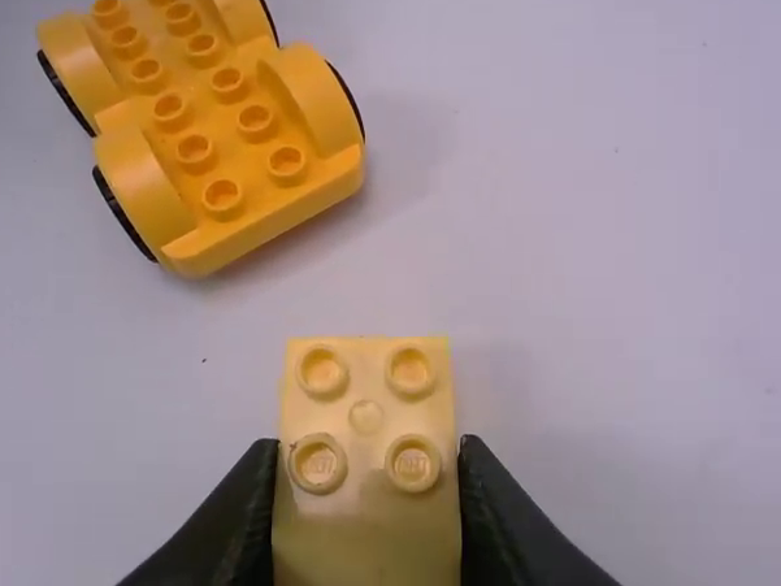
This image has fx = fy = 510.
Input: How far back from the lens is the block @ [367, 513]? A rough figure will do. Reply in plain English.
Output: Looking through the camera, the block @ [367, 513] is about 8 cm away.
